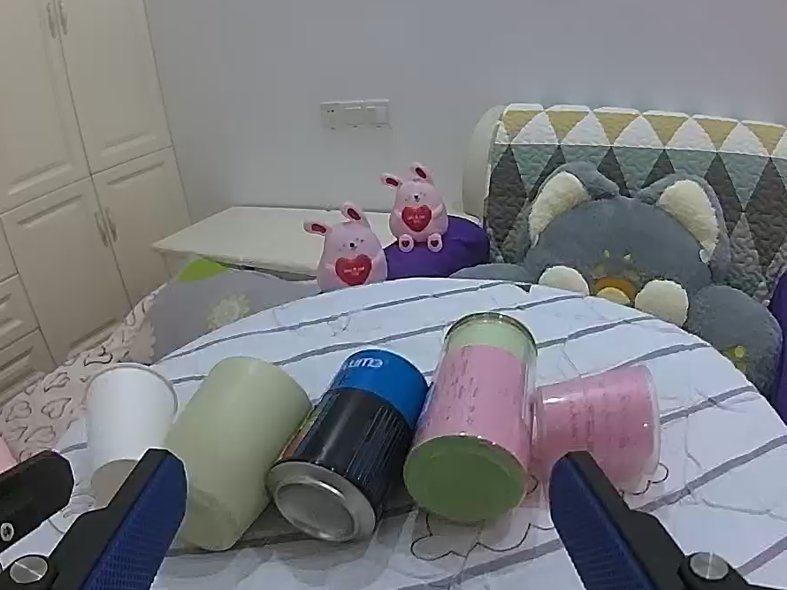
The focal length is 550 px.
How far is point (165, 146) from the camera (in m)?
2.02
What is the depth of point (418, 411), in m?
0.33
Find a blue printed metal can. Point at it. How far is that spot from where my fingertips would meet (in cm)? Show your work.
Where the fingertips would meet: at (371, 464), depth: about 12.9 cm
Blue printed metal can: at (330, 481), depth: about 26.6 cm
Ahead = object depth - fingertip depth = 26.6 - 12.9 = 13.7 cm
Right of the fingertips: about -2.0 cm
Down from the fingertips: about 4.8 cm
Straight-line distance = sqrt(ahead^2 + right^2 + down^2) = sqrt(13.7^2 + (-2.0)^2 + 4.8^2) = 14.7 cm
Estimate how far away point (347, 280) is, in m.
0.85
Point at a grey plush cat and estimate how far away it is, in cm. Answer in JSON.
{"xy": [653, 249], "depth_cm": 82.0}
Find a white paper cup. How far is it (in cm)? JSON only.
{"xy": [128, 402], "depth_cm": 33.7}
